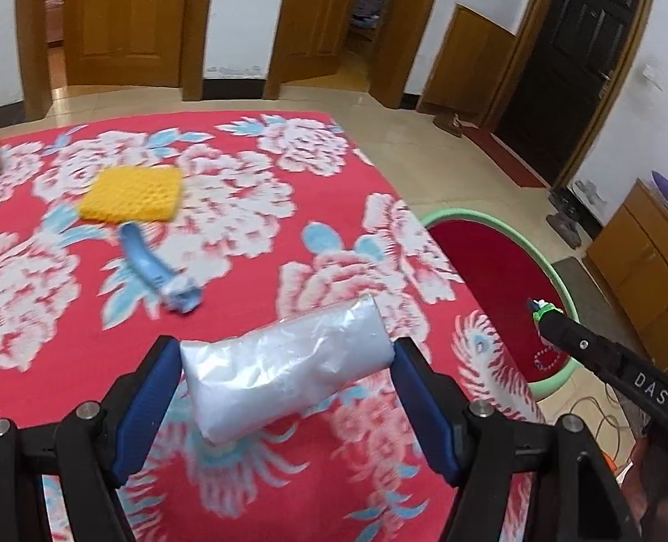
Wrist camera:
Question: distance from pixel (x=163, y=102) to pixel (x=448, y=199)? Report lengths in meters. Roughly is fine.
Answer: Pixel (x=448, y=199) lies at a distance from pixel (x=163, y=102) of about 1.51 m.

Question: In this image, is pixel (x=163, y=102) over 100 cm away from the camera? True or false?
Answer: true

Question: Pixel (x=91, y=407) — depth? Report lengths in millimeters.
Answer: Pixel (x=91, y=407) lies at roughly 65 mm from the camera.

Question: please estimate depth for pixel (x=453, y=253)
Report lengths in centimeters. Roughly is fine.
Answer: The estimated depth of pixel (x=453, y=253) from the camera is 44 cm.

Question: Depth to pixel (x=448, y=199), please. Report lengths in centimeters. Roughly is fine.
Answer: Relative to the camera, pixel (x=448, y=199) sits at a depth of 151 cm.

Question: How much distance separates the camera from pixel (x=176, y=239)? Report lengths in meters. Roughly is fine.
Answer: Along the camera's viewing axis, pixel (x=176, y=239) is 0.23 m out.

